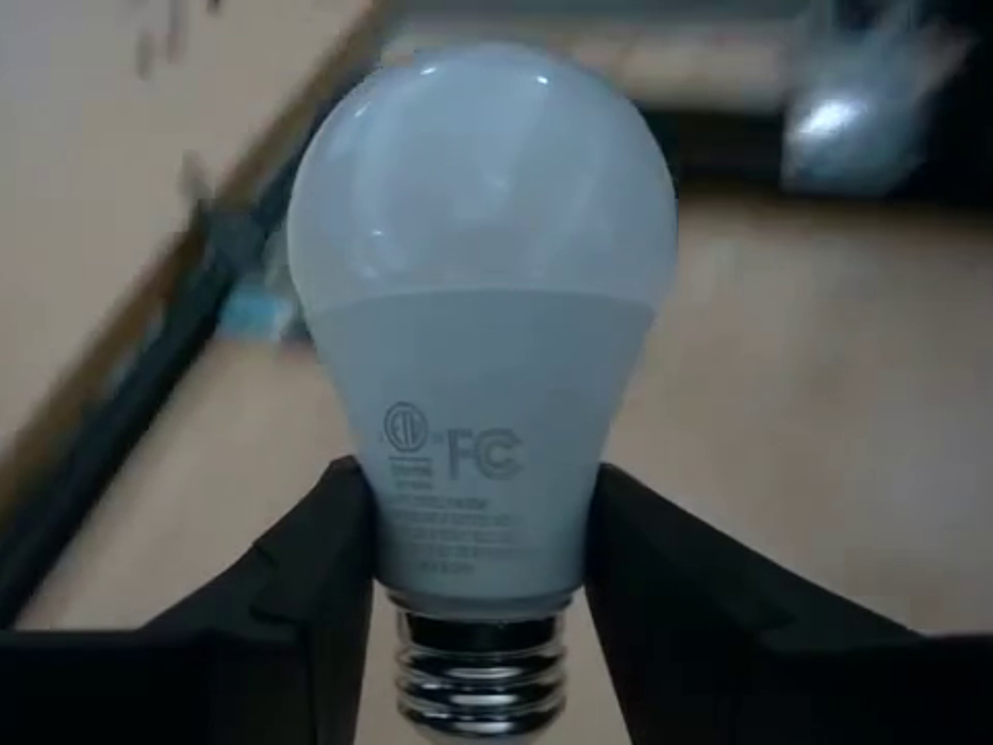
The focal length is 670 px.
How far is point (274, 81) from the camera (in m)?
0.53
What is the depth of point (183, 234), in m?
0.43
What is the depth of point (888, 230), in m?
0.33
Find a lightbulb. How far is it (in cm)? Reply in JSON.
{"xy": [480, 228], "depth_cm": 7.9}
